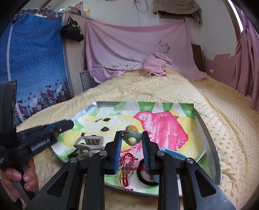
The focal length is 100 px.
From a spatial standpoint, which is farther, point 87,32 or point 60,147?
point 87,32

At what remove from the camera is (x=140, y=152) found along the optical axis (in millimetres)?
181

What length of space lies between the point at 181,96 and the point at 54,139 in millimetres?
465

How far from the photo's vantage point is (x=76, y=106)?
1.255 ft

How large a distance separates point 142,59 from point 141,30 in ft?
1.894

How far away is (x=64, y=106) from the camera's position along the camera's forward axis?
39.3cm

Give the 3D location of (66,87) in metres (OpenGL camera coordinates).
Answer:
(-0.785, 0.268, -1.022)

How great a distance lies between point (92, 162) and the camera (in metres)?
0.066

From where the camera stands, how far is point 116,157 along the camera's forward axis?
77mm

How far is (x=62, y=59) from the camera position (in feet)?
2.961

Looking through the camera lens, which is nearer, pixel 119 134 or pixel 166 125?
pixel 119 134

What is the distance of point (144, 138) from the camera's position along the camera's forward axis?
10.3 cm

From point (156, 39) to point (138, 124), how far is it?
1.510 m

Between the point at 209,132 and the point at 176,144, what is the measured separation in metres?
0.078

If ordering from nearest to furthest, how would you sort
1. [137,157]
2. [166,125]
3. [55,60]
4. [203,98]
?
1. [137,157]
2. [166,125]
3. [203,98]
4. [55,60]

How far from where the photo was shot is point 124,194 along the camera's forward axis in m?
0.105

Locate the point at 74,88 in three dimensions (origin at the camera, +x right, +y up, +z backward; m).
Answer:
(-0.791, 0.290, -1.231)
